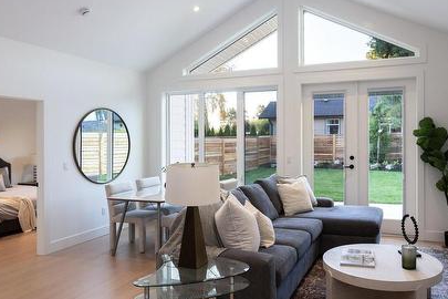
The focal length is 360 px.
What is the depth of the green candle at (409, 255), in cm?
273.6
